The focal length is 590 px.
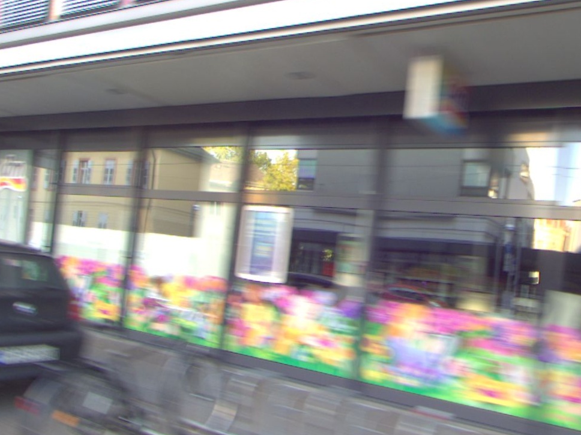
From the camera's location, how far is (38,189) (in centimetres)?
1146

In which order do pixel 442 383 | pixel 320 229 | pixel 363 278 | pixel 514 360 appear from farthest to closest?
pixel 320 229, pixel 363 278, pixel 442 383, pixel 514 360

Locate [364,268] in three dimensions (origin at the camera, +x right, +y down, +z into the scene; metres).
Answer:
(0.86, 0.57, 6.74)

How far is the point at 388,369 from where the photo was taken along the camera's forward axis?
6494 millimetres

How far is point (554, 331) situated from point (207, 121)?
5259 mm

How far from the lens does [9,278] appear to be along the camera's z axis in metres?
5.83

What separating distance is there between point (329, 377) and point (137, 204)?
4.21 meters

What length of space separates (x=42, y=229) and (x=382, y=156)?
6780mm

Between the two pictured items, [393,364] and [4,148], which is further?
[4,148]

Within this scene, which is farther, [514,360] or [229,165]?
[229,165]

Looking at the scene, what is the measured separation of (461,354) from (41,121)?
27.0 feet

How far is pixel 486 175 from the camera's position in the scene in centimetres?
801

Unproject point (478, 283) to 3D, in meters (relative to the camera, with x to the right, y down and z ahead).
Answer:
(3.11, 1.03, 9.48)

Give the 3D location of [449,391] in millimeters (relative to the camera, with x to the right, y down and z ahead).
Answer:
(1692, 1784, 6027)

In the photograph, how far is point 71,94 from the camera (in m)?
9.10

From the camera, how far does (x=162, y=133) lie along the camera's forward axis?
9319 mm

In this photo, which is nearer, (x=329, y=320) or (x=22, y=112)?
(x=329, y=320)

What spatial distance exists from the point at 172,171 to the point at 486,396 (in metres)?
7.91

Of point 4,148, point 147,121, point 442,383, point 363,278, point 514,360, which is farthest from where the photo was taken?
point 4,148

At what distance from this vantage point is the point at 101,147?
10.1 m

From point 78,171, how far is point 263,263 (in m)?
5.70

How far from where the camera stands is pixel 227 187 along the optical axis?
849cm

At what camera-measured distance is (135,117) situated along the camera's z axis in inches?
372
